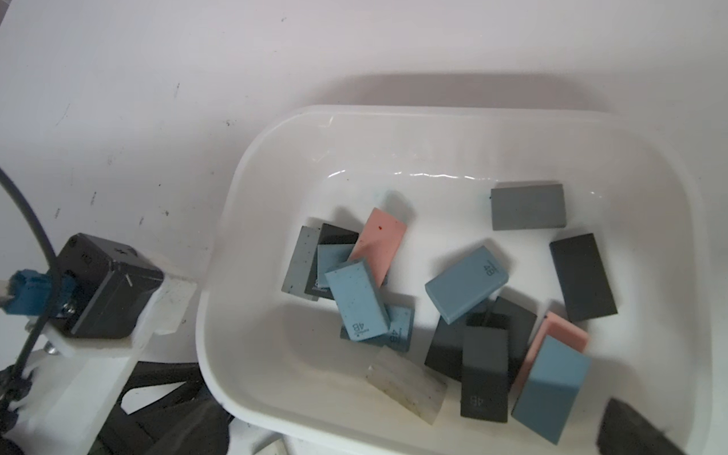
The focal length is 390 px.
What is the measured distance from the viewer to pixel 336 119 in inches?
9.56

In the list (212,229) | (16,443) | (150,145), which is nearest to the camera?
(16,443)

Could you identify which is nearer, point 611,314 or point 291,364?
point 611,314

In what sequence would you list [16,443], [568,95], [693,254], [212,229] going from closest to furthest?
1. [693,254]
2. [16,443]
3. [568,95]
4. [212,229]

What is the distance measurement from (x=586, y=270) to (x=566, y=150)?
2.63 inches

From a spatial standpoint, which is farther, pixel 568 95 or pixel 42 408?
pixel 568 95

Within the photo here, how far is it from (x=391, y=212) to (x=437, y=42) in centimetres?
13.5

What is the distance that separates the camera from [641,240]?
0.208 metres

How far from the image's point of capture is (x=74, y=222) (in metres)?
0.379

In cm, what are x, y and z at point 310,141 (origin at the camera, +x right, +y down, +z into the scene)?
(-3.3, -5.3, 25.7)

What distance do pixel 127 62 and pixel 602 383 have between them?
485 mm

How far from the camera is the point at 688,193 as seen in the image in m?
0.156

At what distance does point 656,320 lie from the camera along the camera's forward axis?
0.636ft

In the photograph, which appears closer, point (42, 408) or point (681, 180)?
point (681, 180)

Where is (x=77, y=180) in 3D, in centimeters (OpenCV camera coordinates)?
(-26.2, -4.2, 39.2)

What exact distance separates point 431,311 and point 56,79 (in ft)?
1.502

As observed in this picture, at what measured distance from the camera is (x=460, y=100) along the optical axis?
0.276 meters

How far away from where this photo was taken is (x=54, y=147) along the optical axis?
16.31 inches

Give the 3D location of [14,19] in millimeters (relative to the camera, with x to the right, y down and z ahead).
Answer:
(-411, -233, 499)

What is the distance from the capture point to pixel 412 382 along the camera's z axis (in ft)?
0.733

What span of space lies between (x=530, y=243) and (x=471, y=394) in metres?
0.092

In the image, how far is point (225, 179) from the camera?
0.333 meters

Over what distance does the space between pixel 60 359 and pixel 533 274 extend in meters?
0.237
